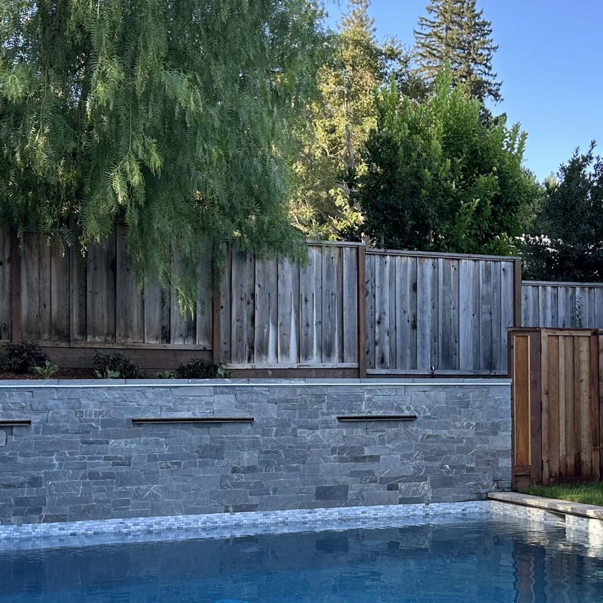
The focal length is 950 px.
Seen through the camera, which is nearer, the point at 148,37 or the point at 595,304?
the point at 148,37

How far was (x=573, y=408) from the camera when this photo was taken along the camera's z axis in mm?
10170

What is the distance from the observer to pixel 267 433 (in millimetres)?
9378

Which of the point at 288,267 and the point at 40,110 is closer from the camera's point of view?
the point at 40,110

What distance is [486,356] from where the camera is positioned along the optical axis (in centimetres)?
1191

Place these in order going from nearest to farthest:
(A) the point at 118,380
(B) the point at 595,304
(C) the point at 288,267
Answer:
(A) the point at 118,380 → (C) the point at 288,267 → (B) the point at 595,304

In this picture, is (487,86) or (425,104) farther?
(487,86)

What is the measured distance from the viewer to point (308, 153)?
2564cm

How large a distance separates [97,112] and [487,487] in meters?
5.50

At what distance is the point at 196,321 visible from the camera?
1057cm

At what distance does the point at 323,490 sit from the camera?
9.57 meters

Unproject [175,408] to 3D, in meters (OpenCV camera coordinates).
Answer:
(-1.20, 1.02, 9.06)

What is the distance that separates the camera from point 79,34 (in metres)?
8.82

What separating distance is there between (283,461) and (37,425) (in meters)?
2.38

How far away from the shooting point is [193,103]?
8763 millimetres

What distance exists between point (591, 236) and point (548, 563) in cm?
1006

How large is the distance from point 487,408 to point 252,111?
3967 millimetres

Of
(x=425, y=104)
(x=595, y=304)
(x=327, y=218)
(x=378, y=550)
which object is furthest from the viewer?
(x=327, y=218)

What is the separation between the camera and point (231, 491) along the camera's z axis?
30.3ft

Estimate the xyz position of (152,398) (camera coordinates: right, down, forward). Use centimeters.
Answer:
(-140, 92, 898)

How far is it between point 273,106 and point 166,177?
67.8 inches

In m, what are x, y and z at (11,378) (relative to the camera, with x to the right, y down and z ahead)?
(-2.75, 0.74, 9.18)

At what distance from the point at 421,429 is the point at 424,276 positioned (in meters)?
2.43
